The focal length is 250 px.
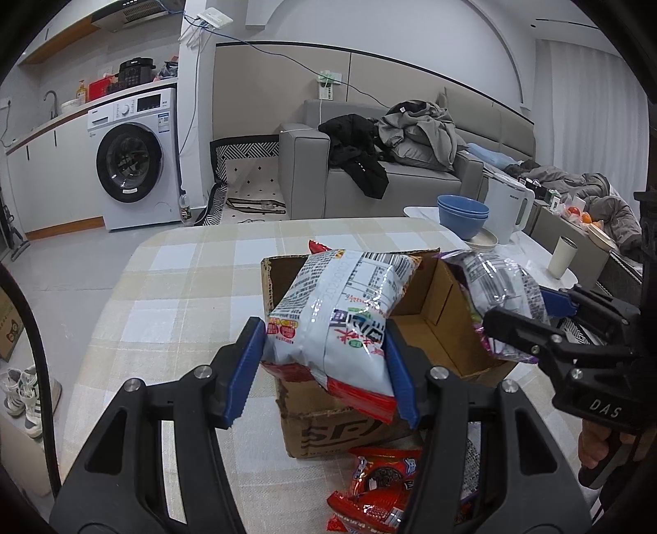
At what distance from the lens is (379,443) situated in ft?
0.759

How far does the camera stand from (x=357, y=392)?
3.97 inches

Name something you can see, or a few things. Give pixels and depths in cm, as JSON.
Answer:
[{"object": "cardboard box", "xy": [329, 431], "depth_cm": 17.7}]

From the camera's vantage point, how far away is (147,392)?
63 millimetres

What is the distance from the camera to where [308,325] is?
117mm

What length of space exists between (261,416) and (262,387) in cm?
4.4

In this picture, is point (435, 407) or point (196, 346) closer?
point (435, 407)

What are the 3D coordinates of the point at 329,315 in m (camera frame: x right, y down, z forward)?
(0.003, 0.025, 0.116)

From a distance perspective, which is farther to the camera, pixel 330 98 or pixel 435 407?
pixel 330 98

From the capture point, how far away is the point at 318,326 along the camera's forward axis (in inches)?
4.51

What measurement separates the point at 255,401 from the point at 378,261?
257 mm

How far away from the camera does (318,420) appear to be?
15.8cm

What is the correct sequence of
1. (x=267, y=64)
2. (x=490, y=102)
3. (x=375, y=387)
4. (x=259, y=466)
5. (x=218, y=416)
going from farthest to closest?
(x=490, y=102), (x=267, y=64), (x=259, y=466), (x=375, y=387), (x=218, y=416)

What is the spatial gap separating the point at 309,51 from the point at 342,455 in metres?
2.396

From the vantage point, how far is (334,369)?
0.106 m

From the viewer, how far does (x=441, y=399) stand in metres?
0.065

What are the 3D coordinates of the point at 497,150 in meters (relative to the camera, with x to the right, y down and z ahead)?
(2.467, -1.565, 2.698)

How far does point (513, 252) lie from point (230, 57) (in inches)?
93.42
